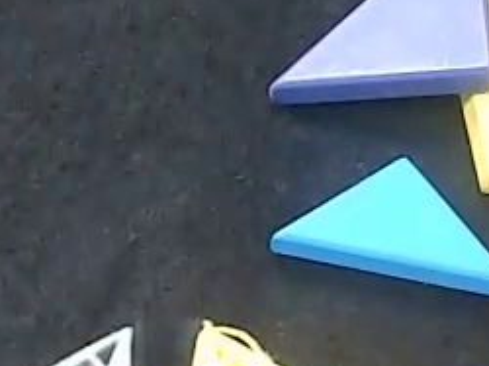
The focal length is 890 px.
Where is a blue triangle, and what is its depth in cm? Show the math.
Pixel: (388, 226)
Edges: (389, 274), (410, 162)
Apparent span = √((410 - 389)² + (274 - 162)²) = 114 px
Physical span ≈ 2.4 cm
Depth = focal length × physical span / apparent span = 890 × 2.4 / 114 = 18.7 cm
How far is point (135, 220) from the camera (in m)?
0.192
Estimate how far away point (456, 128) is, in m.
0.201
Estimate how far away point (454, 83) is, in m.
0.193
